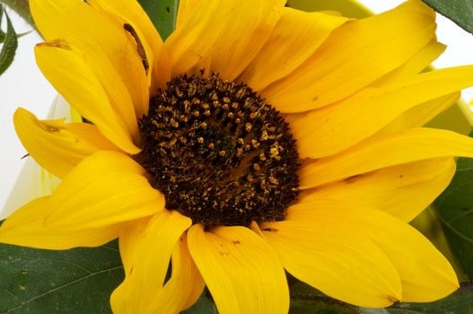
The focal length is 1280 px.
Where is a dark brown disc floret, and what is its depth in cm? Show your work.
Location: (218, 152)
Edges: (152, 100), (288, 205)
Span in the image = √((288 - 152)² + (205 - 100)²) = 172 px
Actual span ≈ 5.6 cm
Depth = focal length × actual span / span in the image = 1280 × 5.6 / 172 = 41.7 cm
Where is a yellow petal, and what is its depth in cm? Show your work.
Location: (393, 243)
Edges: (310, 202), (456, 288)
Span in the image = √((456 - 310)² + (288 - 202)²) = 169 px
Actual span ≈ 4.9 cm
Depth = focal length × actual span / span in the image = 1280 × 4.9 / 169 = 37.1 cm
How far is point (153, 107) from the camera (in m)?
0.408
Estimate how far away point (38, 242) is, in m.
0.355
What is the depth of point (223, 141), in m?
0.418
